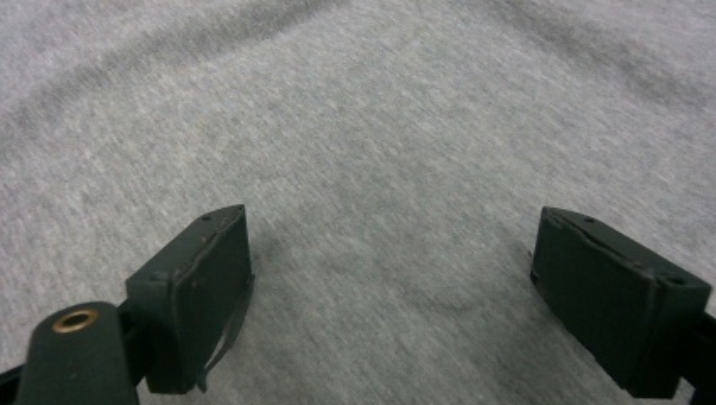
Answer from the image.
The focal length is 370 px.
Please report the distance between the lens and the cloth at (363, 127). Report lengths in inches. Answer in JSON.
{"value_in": 4.9}
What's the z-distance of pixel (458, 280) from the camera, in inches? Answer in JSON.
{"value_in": 3.9}
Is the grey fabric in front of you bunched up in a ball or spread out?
Spread out, with a few soft creases
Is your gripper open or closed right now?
My gripper is open, with a wide gap between its two black fingers.
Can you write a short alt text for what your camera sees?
A robot gripper's two black fingers hover over a plain grey fabric surface.
